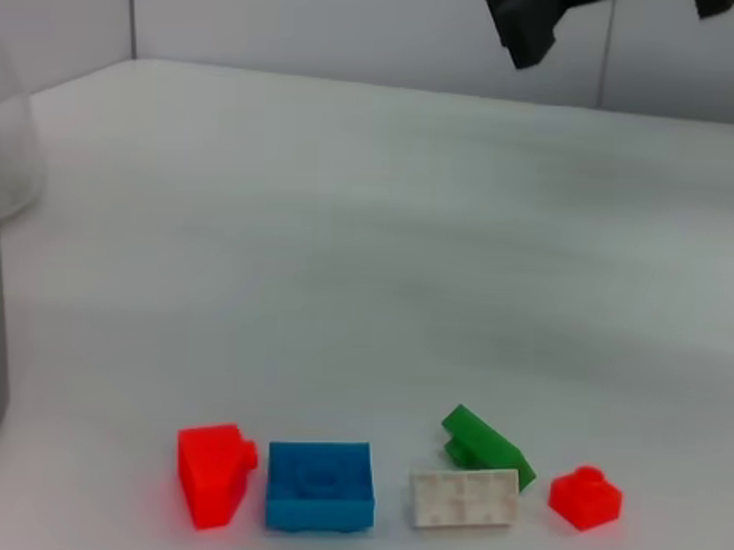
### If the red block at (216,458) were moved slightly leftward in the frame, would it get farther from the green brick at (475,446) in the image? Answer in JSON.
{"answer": "yes"}

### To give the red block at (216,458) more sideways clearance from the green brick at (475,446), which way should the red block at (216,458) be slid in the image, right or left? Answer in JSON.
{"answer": "left"}

